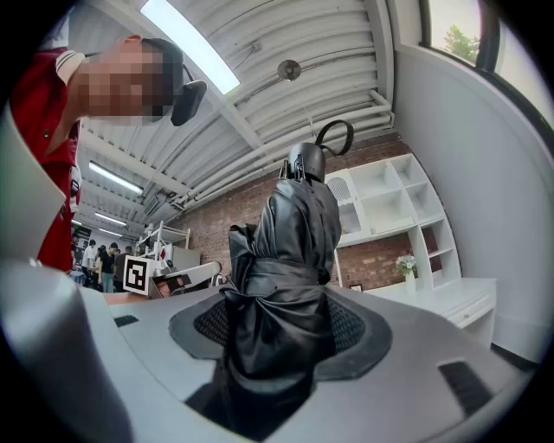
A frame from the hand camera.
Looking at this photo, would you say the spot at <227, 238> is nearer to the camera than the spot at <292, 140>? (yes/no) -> no
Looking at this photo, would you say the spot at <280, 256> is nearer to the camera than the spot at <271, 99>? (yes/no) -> yes
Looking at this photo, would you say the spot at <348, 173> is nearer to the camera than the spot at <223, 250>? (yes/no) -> yes
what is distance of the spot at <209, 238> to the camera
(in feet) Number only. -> 7.1
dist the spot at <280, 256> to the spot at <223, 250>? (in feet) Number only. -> 6.8
